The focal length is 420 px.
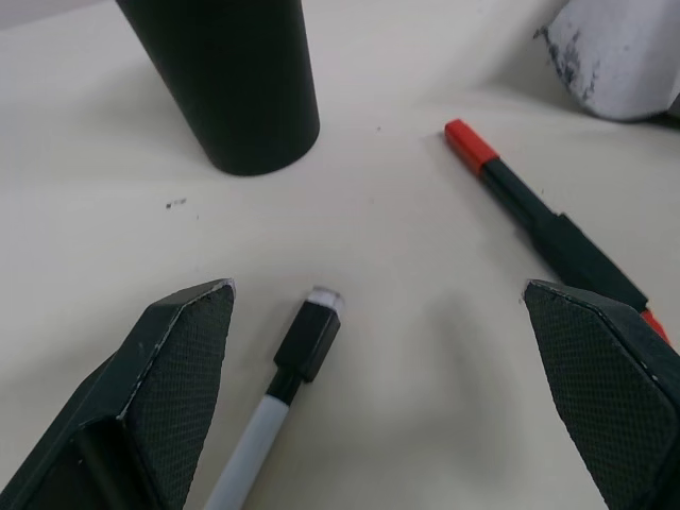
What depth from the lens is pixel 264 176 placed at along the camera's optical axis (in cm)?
19.5

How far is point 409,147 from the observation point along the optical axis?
0.624ft

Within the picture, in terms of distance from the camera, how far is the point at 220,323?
93mm

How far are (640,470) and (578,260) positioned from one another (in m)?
0.09

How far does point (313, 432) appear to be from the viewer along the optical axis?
122mm

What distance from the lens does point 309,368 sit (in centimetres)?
12.8

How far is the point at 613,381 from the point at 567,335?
0.60 inches

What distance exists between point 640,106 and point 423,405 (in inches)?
6.51

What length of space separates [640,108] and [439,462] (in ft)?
0.57

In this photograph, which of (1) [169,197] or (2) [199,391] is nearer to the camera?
(2) [199,391]

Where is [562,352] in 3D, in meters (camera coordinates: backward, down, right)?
(-0.085, 0.019, 0.045)

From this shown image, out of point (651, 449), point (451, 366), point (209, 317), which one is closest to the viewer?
point (651, 449)

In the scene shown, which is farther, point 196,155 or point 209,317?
point 196,155

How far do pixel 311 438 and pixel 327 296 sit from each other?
0.150 ft

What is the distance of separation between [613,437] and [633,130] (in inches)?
6.28

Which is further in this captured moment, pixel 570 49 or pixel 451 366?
pixel 570 49

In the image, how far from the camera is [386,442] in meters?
0.12

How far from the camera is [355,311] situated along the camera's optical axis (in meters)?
0.14

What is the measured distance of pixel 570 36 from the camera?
7.35 inches

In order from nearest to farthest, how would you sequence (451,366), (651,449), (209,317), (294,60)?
(651,449)
(209,317)
(451,366)
(294,60)

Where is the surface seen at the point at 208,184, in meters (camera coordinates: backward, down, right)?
(-0.196, -0.034, -0.062)

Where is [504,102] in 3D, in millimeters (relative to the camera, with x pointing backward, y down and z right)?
(-199, -74, 78)

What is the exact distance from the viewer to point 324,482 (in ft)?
0.37
